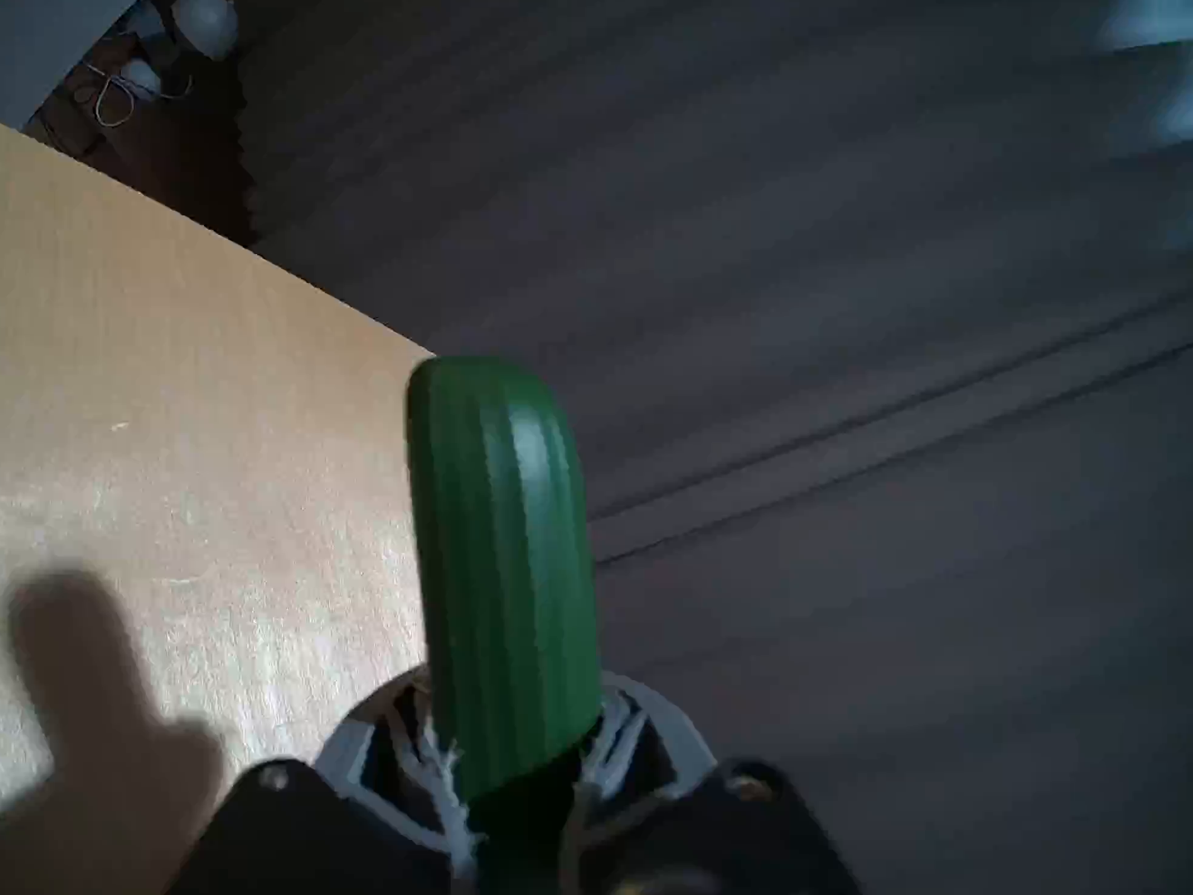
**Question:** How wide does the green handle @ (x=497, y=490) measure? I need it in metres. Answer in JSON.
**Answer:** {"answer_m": 0.028}

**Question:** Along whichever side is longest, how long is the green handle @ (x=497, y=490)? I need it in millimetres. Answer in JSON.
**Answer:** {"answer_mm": 67}

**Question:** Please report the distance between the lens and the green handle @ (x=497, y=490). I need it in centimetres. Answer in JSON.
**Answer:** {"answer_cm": 9.0}

